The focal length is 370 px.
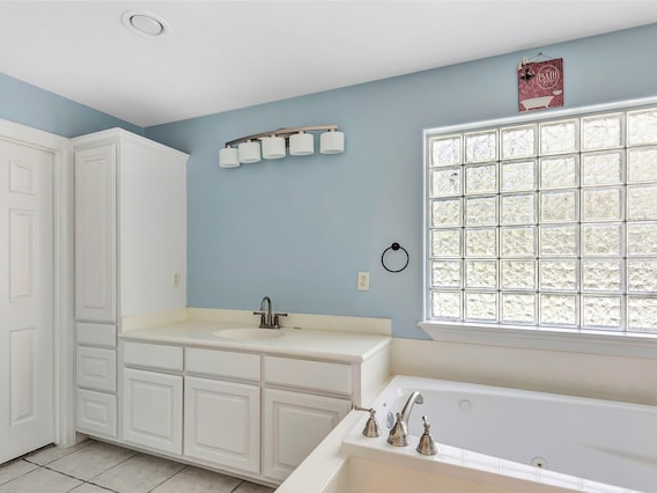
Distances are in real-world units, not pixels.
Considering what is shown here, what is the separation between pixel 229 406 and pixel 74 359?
129 cm

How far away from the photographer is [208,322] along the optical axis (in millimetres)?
2696

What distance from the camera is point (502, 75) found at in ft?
6.46

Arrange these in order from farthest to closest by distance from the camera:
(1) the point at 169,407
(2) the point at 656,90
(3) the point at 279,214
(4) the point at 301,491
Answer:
(3) the point at 279,214 → (1) the point at 169,407 → (2) the point at 656,90 → (4) the point at 301,491

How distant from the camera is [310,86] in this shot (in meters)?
2.34

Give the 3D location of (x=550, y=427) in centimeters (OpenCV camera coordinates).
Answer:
(103, 84, 168)

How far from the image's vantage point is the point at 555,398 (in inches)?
67.5

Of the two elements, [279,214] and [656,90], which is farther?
[279,214]

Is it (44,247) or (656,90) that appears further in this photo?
(44,247)

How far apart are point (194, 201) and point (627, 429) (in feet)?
9.46

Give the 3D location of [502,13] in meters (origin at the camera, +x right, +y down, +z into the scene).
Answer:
(0.79, -1.05, 1.64)

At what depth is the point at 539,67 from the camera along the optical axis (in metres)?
1.89

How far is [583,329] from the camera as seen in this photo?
185 cm

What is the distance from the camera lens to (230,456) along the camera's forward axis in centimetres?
198

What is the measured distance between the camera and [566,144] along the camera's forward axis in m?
1.92

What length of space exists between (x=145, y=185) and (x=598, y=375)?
289 centimetres

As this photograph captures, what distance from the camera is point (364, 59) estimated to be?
2022 mm

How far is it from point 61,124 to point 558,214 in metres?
3.11

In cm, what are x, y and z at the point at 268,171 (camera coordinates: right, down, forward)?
(-41, -52, 258)

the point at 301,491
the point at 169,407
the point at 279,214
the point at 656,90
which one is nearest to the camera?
the point at 301,491

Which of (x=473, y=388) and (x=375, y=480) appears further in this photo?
(x=473, y=388)

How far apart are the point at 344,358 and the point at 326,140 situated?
131 cm

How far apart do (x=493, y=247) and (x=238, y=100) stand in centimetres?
192
